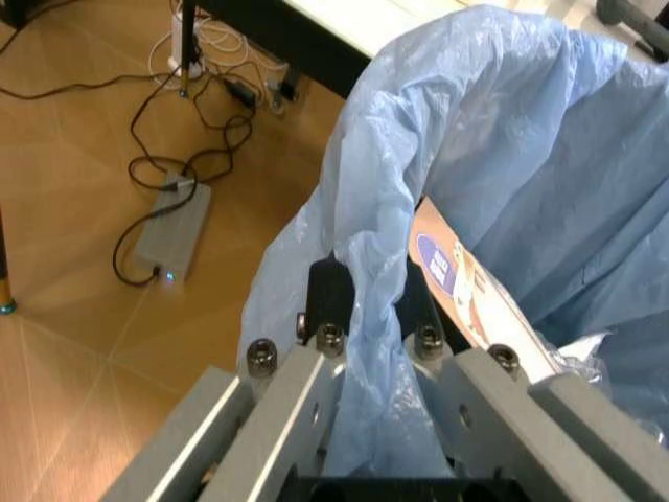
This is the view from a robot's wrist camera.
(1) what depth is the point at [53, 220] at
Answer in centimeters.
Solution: Around 89.6 cm
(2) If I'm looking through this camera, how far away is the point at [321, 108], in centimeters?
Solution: Around 155.4 cm
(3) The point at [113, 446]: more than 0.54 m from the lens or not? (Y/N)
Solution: Y
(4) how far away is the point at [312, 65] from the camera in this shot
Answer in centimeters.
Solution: Around 29.6 cm
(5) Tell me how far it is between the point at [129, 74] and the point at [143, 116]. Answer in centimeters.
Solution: Around 16.7 cm
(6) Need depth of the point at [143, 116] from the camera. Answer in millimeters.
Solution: Around 1156 mm
